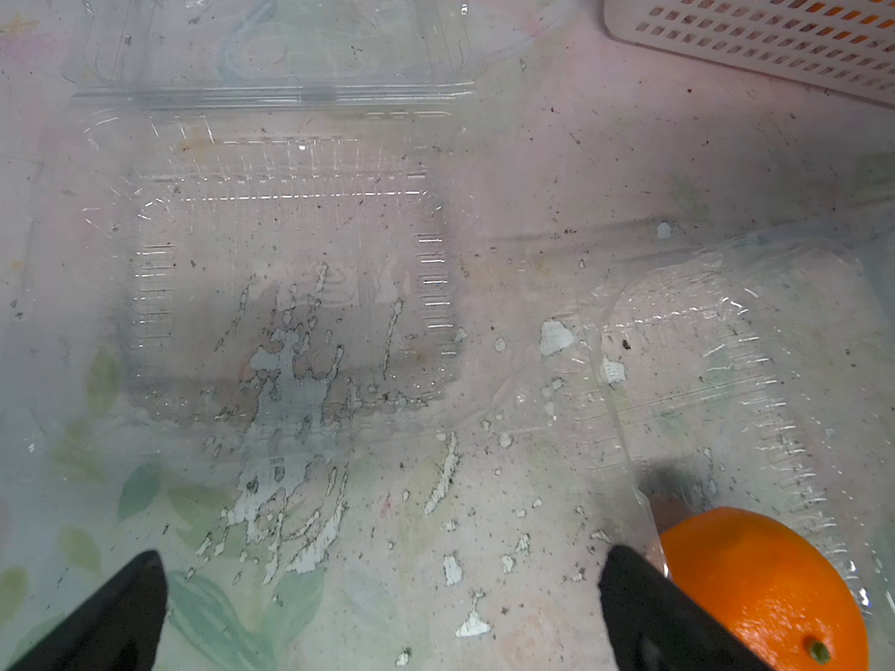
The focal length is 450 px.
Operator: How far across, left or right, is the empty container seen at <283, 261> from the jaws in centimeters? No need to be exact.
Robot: Left 6 centimeters
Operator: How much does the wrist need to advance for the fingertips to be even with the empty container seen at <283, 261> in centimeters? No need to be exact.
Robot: Around 17 centimeters
